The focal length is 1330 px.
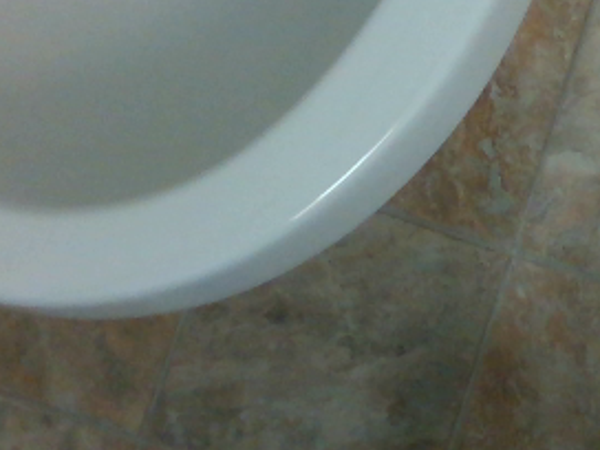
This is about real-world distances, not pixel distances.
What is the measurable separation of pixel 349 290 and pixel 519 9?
1.304 ft

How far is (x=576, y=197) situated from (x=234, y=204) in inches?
15.95

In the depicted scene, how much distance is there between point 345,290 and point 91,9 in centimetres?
30.0

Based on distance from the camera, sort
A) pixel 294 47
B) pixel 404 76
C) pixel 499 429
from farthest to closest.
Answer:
pixel 499 429 > pixel 294 47 > pixel 404 76

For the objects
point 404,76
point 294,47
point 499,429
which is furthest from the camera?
point 499,429

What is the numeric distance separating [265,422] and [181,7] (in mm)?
336

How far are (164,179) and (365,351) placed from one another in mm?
370

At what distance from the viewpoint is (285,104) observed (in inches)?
21.58

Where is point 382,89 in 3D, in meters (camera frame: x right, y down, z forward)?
(0.032, -0.053, 0.517)

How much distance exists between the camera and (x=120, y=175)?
58.3cm

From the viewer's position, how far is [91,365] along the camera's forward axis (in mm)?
931

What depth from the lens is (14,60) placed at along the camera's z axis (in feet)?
2.127

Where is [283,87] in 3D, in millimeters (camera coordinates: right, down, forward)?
(-7, -60, 582)

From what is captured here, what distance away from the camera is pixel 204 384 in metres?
0.921

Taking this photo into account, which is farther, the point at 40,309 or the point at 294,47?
the point at 294,47

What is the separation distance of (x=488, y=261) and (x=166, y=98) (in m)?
0.321

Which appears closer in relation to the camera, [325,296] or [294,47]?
[294,47]

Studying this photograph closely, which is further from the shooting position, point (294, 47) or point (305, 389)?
point (305, 389)

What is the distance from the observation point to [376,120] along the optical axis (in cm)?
51.8

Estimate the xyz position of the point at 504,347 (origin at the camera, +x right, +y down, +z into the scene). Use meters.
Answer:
(0.135, 0.082, 0.890)

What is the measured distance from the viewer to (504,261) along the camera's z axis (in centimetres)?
88.6

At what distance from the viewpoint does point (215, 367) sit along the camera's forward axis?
36.20 inches

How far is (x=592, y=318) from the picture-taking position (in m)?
0.880
